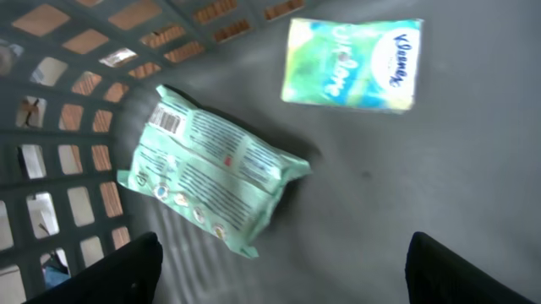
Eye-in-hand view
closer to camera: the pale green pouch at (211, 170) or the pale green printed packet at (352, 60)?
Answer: The pale green printed packet.
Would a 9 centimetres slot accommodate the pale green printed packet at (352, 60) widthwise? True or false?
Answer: True.
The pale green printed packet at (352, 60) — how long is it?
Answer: Approximately 73 millimetres.
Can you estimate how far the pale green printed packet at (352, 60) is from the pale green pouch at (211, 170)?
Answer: Approximately 111 millimetres.
